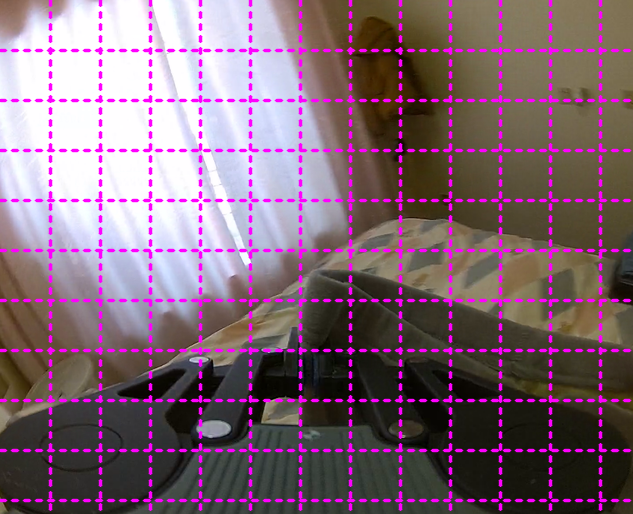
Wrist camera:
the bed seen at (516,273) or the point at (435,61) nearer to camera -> the bed seen at (516,273)
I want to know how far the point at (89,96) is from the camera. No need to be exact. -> 4 feet
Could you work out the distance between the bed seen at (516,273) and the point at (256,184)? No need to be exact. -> 5 feet
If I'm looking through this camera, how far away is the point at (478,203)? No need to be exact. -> 7 feet
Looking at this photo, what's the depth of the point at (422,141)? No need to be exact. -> 7 feet
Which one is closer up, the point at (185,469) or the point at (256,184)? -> the point at (185,469)
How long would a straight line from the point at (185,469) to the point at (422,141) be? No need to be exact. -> 8 feet
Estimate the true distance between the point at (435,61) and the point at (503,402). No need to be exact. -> 7 feet
